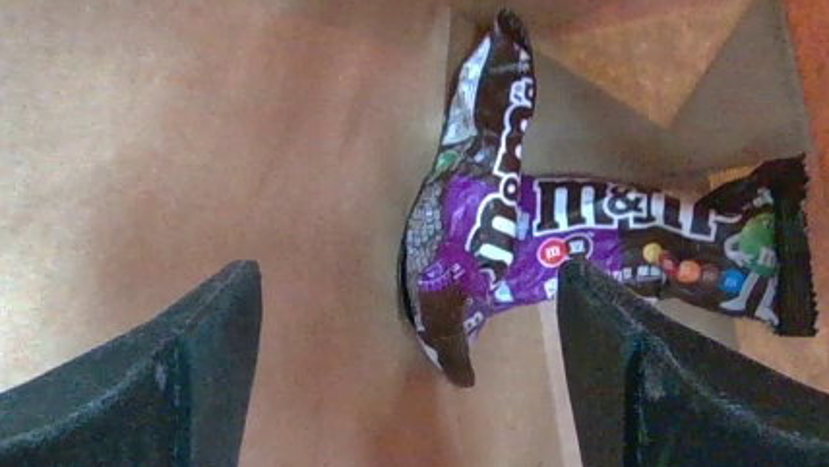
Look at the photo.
Looking at this frame, how far are the fingertips from the green character? Answer in millimetres. Tell me briefly.
Answer: 153 millimeters from the fingertips.
How far do the arm's fingertips sit from the purple packet at (492,231)? Answer in millimetres. Tell me briefly.
Answer: It measures 99 millimeters.
